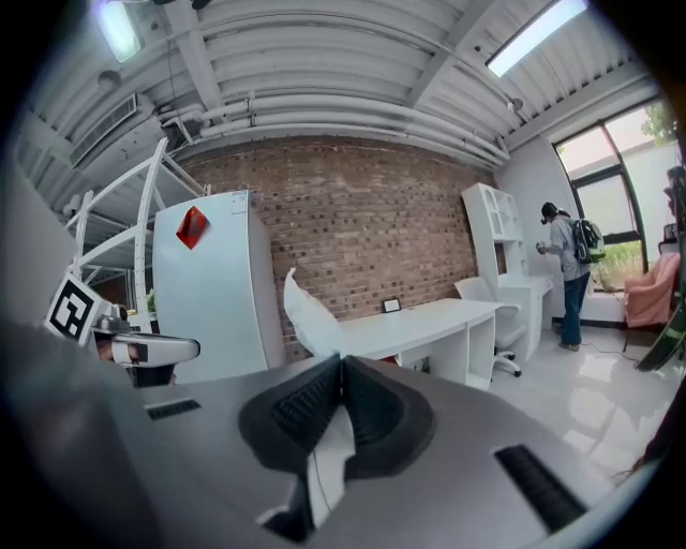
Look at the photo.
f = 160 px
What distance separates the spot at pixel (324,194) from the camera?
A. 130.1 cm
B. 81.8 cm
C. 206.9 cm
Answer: A.
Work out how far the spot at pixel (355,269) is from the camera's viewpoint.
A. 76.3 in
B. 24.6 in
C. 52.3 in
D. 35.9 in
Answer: C.
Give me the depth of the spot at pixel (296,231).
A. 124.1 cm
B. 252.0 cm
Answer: A.
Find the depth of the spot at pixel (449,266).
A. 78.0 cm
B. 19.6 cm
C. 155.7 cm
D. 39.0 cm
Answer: C.
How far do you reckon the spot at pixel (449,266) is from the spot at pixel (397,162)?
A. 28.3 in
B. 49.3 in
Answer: B.
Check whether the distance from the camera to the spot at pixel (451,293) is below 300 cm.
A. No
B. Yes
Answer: B.
